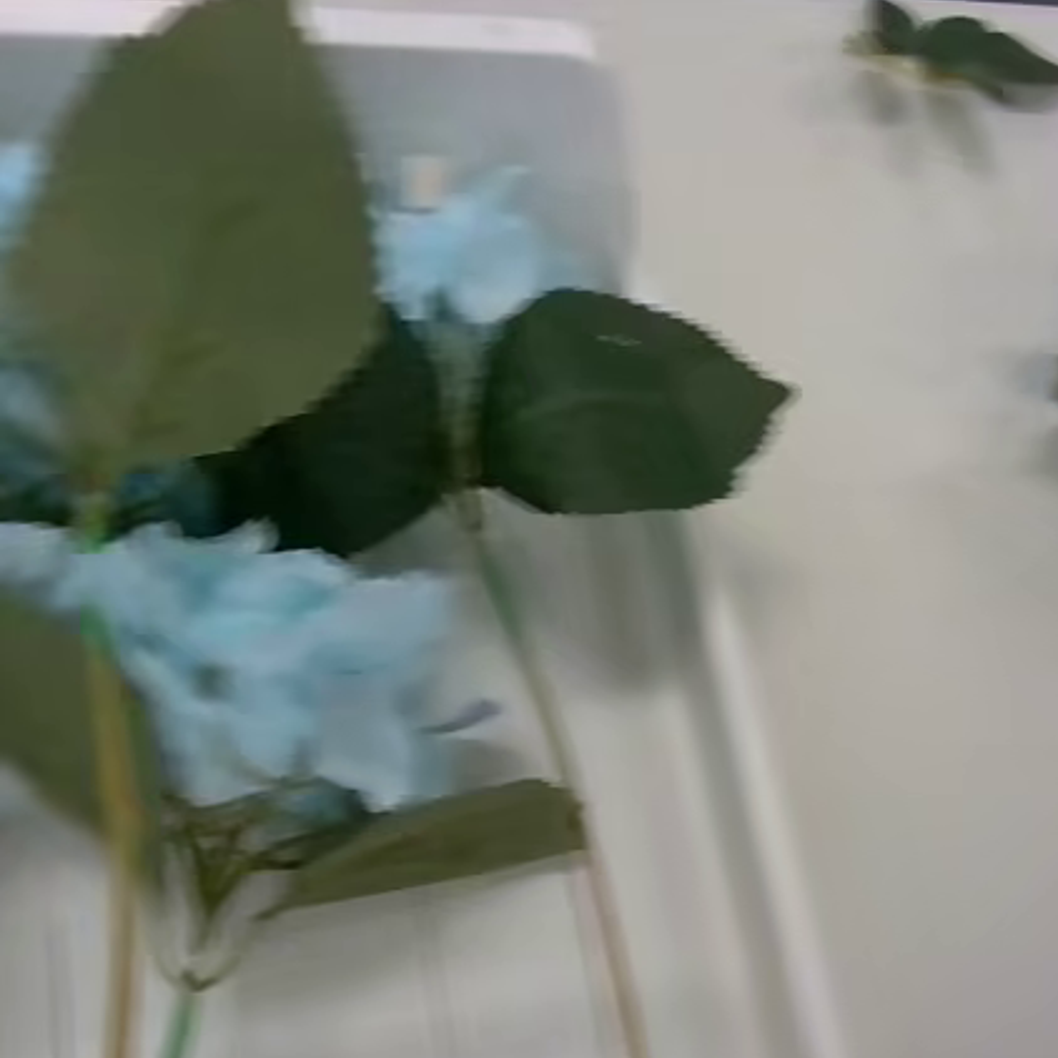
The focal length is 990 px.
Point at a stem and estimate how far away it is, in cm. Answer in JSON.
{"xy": [545, 703], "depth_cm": 34.9}
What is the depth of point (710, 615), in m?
0.34
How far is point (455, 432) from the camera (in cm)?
31.8
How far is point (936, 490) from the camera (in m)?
0.43
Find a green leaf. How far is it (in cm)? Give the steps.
Pixel: (565, 397)
Edge pixels: (488, 357), (735, 474)
Apparent size = sqrt((735 - 488)**2 + (474 - 357)**2) = 273 px
True size ~ 8.7 cm
Depth = focal length * true size / apparent size = 990 * 8.7 / 273 = 31.5 cm
